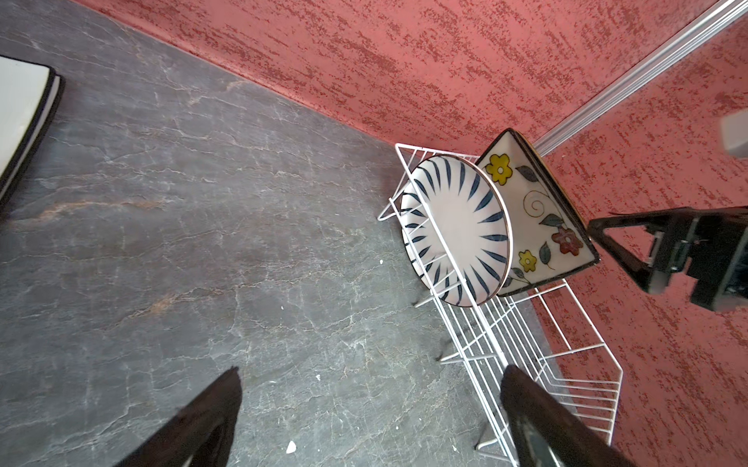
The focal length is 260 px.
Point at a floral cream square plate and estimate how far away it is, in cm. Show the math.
Pixel: (538, 218)
Edges: (489, 146), (551, 281)
Apparent size = sqrt((551 - 489)^2 + (281 - 146)^2) = 149 px
Actual size: about 21.7 cm
Depth = focal length * actual size / apparent size = 260 * 21.7 / 149 = 37.9 cm
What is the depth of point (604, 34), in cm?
49.9
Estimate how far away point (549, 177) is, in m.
0.369
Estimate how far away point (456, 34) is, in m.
0.450
